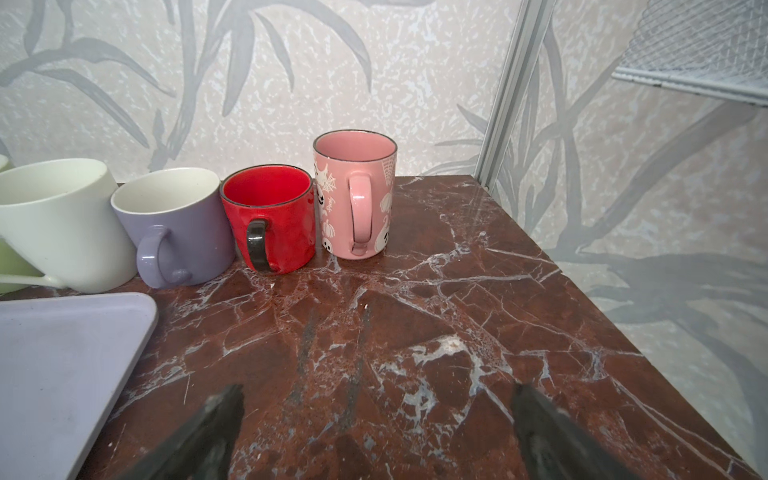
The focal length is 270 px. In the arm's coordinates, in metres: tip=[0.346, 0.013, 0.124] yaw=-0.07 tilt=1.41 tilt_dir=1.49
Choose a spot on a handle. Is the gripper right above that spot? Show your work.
Handle: pixel (148, 252)
Where the gripper would land: below the picture
Error right in the picture ≈ -0.172 m
Error up in the picture ≈ 0.122 m
Picture right, in the arm's axes = (cos(yaw), sin(yaw)) = (cos(-0.07), sin(-0.07)) = (0.998, -0.070)
Picture up, in the arm's axes = (-sin(yaw), cos(yaw)) = (0.070, 0.998)
Move = error right × picture right + error up × picture up = -0.172 × (0.998, -0.070) + 0.122 × (0.070, 0.998) = (-0.163, 0.134) m
Target = tip + move = (0.346, 0.013) + (-0.163, 0.134) = (0.183, 0.147) m
Length of the move = √((-0.163)² + 0.134²) = 0.211 m
Lined up (within 0.02 m)? 0.211 ≥ 0.02, so no
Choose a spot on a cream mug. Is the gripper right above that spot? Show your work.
Cream mug: pixel (60, 224)
Where the gripper would land: below the picture
Error right in the picture ≈ -0.242 m
Error up in the picture ≈ 0.135 m
Picture right, in the arm's axes = (cos(yaw), sin(yaw)) = (cos(-0.07), sin(-0.07)) = (0.998, -0.070)
Picture up, in the arm's axes = (-sin(yaw), cos(yaw)) = (0.070, 0.998)
Move = error right × picture right + error up × picture up = -0.242 × (0.998, -0.070) + 0.135 × (0.070, 0.998) = (-0.232, 0.152) m
Target = tip + move = (0.346, 0.013) + (-0.232, 0.152) = (0.114, 0.165) m
Length of the move = √((-0.232)² + 0.152²) = 0.277 m
Lined up (within 0.02 m)? 0.277 ≥ 0.02, so no
